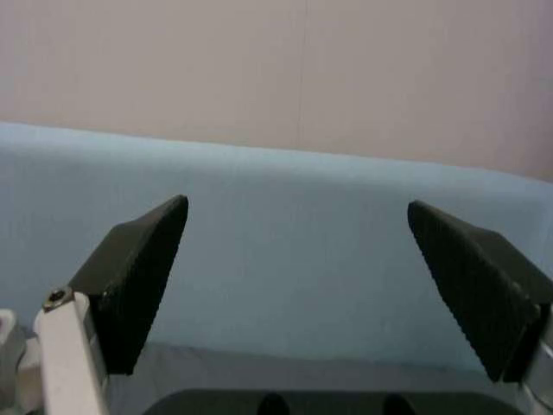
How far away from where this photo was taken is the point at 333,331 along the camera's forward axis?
0.36 m

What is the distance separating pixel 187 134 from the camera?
0.58 m

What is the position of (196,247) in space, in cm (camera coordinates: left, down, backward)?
(9.0, 3.4, -32.9)

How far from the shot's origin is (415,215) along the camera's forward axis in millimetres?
115

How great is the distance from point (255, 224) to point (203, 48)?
375mm

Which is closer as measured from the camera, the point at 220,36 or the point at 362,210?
the point at 362,210

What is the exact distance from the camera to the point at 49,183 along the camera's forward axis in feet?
1.06

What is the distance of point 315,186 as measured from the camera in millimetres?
314

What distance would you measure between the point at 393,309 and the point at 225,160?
242 mm

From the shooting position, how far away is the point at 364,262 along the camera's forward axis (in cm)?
32.5

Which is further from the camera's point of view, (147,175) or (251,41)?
(251,41)

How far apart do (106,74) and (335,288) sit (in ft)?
1.81

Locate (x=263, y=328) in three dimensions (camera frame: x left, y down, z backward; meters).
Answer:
(0.012, 0.112, -0.353)

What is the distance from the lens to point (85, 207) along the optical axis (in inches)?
12.75

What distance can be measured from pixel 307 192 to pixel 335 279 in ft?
0.28

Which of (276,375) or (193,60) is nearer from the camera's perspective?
(276,375)

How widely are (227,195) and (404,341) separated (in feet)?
0.88

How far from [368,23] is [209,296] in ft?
1.65

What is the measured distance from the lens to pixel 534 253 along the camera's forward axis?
317 millimetres

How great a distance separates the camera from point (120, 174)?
320 mm

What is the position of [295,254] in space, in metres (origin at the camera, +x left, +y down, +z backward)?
(-0.026, 0.039, -0.325)
